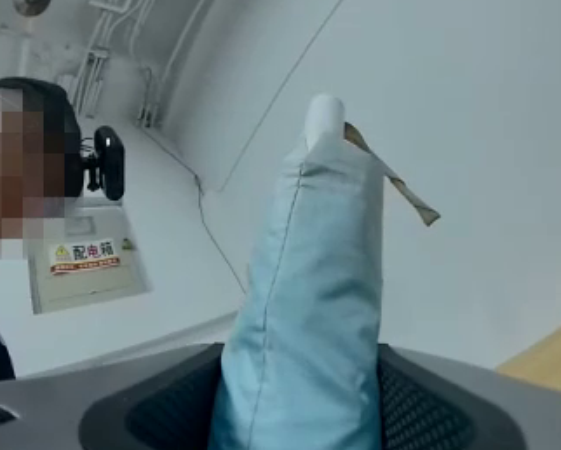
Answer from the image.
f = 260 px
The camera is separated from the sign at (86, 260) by 970 millimetres.
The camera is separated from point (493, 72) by 590 millimetres.
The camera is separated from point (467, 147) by 674 millimetres.
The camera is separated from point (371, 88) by 867 millimetres.
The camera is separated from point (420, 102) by 758 millimetres.
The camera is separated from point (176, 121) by 1743 millimetres.
